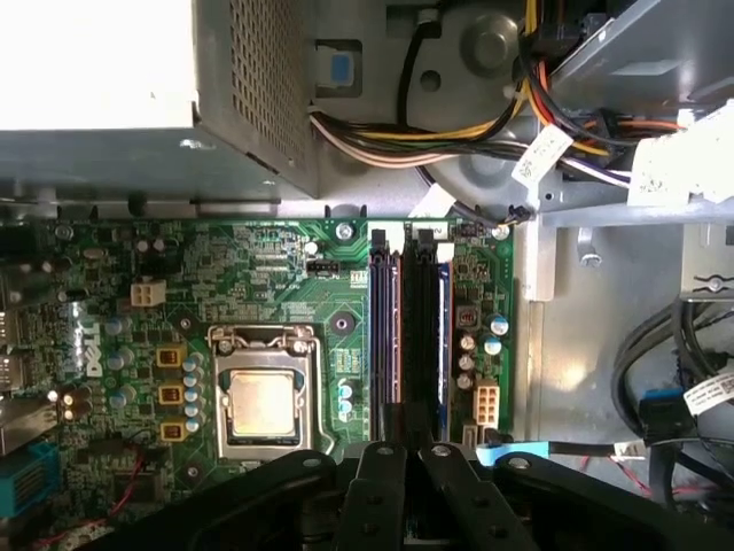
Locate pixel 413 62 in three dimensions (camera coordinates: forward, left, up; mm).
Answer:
(212, -21, 102)

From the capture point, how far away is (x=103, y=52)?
66 mm

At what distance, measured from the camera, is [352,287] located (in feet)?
0.70

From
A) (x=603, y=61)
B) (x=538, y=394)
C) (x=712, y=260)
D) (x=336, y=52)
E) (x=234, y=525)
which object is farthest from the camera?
(x=538, y=394)

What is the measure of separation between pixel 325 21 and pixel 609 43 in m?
0.13

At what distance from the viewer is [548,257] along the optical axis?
217mm

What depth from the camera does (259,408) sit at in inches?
8.48

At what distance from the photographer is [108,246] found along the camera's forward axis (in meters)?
0.21

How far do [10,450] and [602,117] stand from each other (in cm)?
29.9

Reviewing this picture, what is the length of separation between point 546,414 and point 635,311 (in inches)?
2.77

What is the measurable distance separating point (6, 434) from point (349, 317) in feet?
0.54

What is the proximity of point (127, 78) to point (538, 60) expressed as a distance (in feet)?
0.46

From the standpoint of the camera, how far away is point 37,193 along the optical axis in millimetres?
174

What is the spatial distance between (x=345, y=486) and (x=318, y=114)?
0.15 meters

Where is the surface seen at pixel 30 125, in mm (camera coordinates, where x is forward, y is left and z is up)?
(68, 51, 23)

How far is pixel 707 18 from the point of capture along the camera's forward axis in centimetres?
11.5

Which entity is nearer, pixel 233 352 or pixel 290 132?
pixel 290 132

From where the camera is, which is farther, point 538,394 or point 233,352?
point 538,394

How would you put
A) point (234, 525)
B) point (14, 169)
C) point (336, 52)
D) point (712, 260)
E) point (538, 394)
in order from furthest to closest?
point (538, 394), point (336, 52), point (712, 260), point (14, 169), point (234, 525)

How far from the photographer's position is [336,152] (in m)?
0.22

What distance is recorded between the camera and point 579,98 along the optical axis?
7.06 inches

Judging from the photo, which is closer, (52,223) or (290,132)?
(290,132)

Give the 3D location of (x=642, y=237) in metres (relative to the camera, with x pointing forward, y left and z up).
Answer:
(0.227, -0.139, 0.022)
